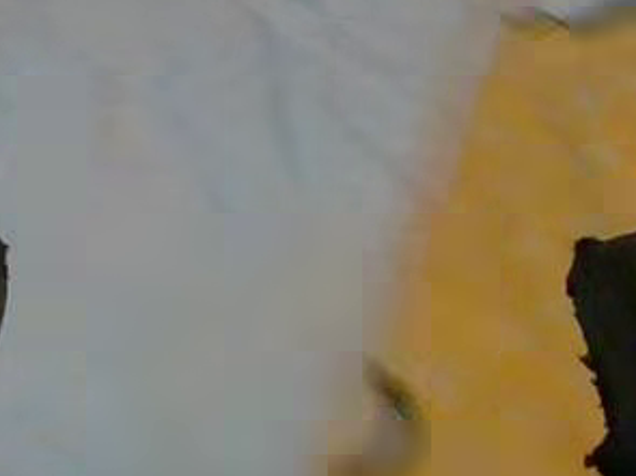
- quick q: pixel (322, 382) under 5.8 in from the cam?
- no
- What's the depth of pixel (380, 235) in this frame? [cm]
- Roughly 33 cm.
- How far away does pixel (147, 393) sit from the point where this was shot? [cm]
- Roughly 28 cm from the viewpoint.
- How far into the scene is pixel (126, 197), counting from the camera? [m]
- Looks like 0.33 m.
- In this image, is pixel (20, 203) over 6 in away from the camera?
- yes
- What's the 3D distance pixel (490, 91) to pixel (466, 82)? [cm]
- Looks like 3 cm.
